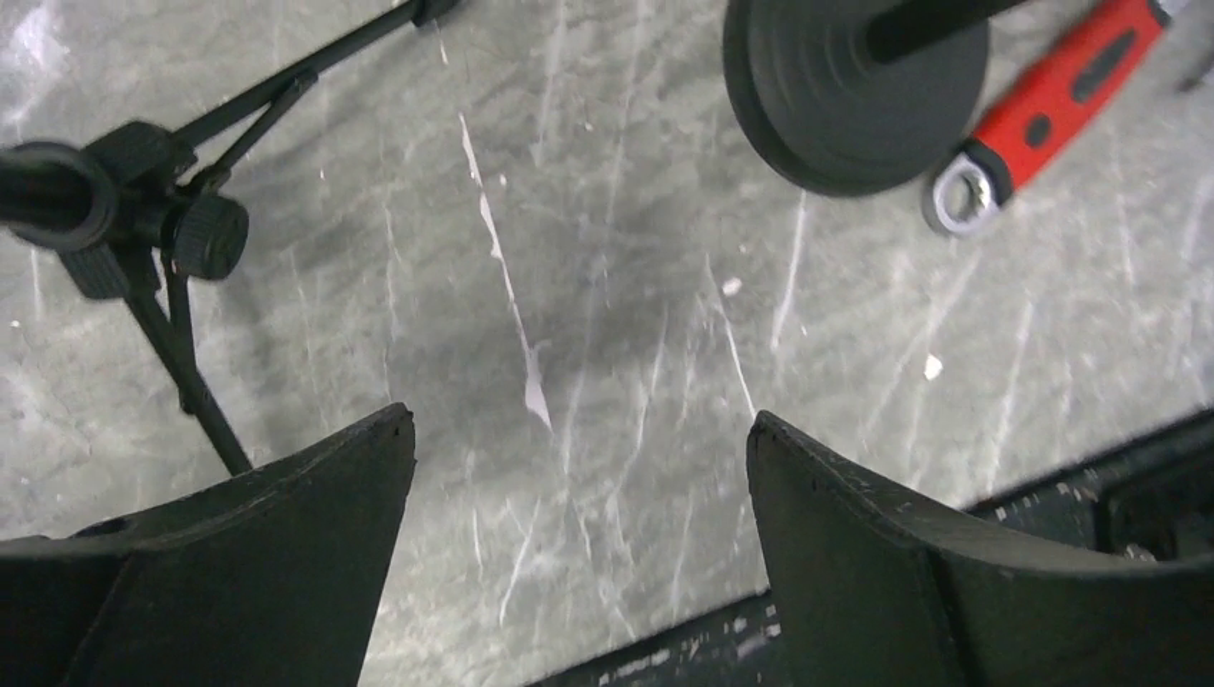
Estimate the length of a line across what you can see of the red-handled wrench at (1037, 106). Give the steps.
Actual size ≈ 3.4 cm
Edge pixels: (1015, 85), (1072, 140)
Apparent size = √((1072 - 1015)² + (140 - 85)²) = 79 px
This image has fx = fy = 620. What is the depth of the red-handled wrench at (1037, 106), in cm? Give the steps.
Depth = focal length × actual size / apparent size = 620 × 3.4 / 79 = 26.7 cm
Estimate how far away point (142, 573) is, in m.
0.06
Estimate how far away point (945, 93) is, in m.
0.24
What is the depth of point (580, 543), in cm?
24.6
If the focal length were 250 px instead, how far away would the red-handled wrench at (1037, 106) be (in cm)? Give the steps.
Depth = focal length × actual size / apparent size = 250 × 3.4 / 79 = 10.8 cm
